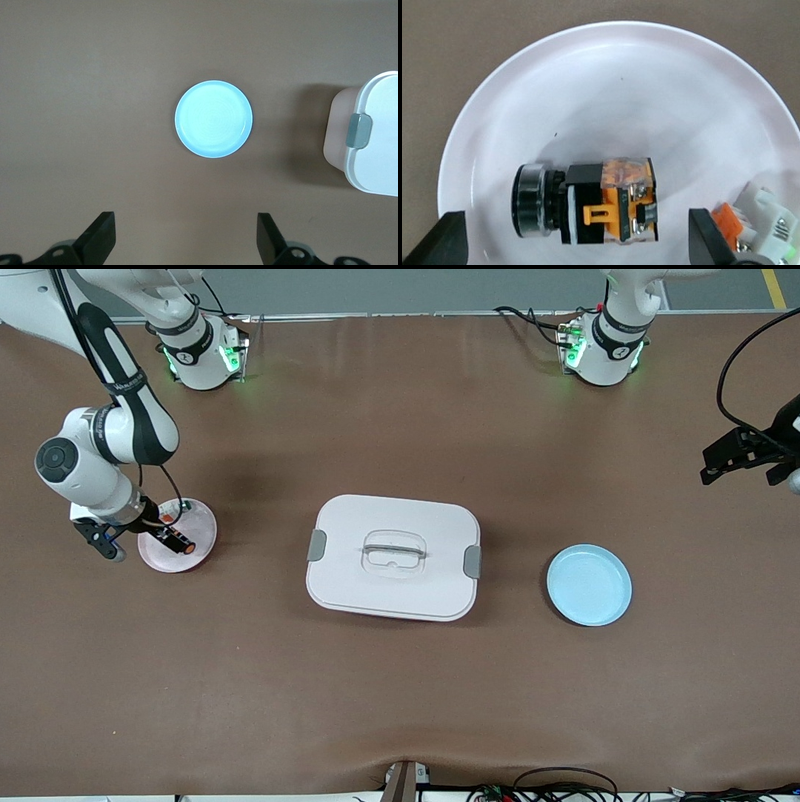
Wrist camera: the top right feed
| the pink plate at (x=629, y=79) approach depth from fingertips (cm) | 4 |
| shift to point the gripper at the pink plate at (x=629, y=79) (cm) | 3 to the right; 6 up |
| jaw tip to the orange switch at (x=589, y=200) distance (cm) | 1 |
